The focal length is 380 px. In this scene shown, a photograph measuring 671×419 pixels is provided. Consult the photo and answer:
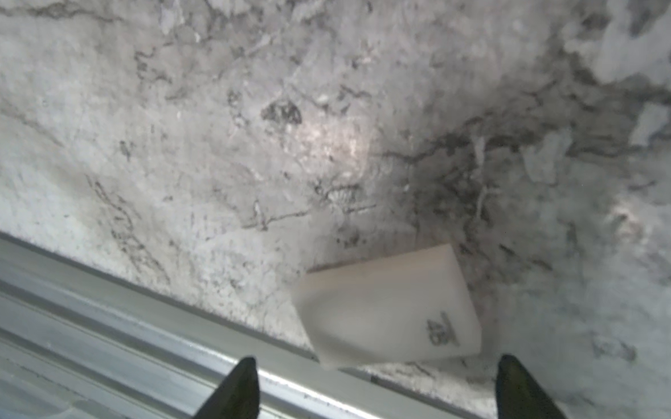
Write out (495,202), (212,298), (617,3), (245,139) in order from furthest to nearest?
(212,298) → (245,139) → (495,202) → (617,3)

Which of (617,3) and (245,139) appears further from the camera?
(245,139)

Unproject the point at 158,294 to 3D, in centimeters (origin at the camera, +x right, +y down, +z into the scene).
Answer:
(-6.1, 2.6, 14.6)

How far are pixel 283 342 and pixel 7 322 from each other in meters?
0.14

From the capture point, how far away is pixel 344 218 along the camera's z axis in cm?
10.2

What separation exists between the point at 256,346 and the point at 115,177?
68mm

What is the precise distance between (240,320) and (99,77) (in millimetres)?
80

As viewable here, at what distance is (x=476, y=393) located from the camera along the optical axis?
109mm

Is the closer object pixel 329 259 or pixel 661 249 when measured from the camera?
pixel 661 249

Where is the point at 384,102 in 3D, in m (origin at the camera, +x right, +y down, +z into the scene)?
(0.011, -0.023, 0.085)

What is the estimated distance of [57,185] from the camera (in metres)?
0.14

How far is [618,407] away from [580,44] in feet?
0.27

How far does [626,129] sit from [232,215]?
0.10 meters

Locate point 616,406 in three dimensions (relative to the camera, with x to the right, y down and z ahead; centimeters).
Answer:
(7.0, 4.5, 9.3)

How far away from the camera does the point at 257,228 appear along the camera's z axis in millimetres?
115

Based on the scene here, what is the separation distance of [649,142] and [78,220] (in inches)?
6.64

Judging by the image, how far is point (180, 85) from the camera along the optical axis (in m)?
0.10

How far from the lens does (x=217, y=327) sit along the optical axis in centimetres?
14.1

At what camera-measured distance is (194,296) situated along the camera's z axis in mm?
138

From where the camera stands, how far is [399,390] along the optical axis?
0.394 feet

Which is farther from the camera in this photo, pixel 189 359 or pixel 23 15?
pixel 189 359

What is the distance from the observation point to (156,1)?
3.83 inches

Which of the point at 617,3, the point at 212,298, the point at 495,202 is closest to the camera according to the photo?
the point at 617,3
